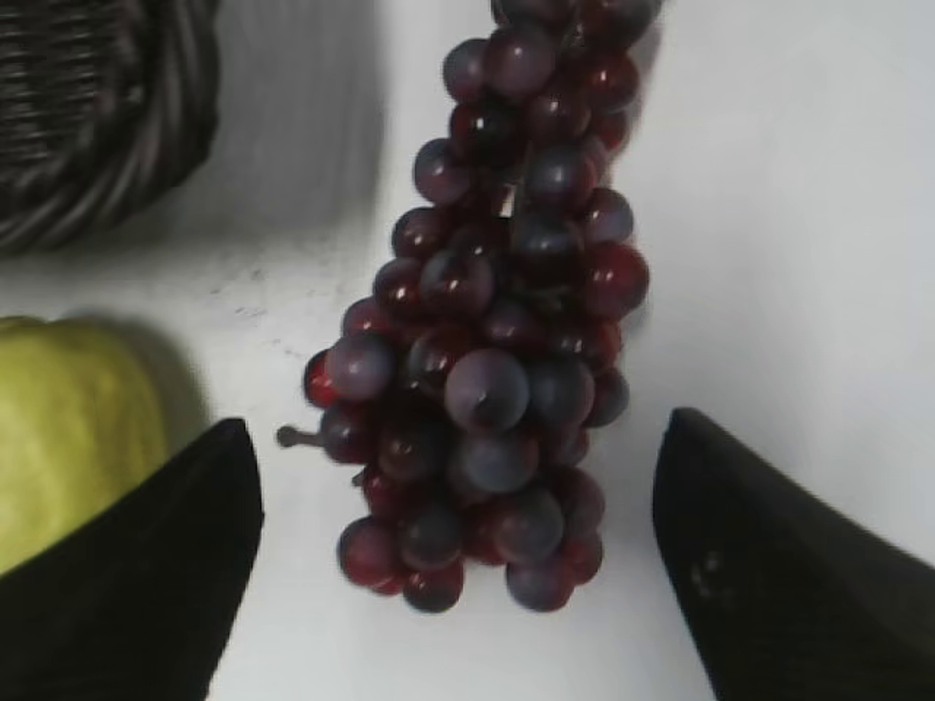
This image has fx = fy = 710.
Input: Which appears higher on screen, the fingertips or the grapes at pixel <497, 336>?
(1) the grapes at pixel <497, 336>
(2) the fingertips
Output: 1
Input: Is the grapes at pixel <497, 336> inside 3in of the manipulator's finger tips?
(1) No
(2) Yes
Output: 2
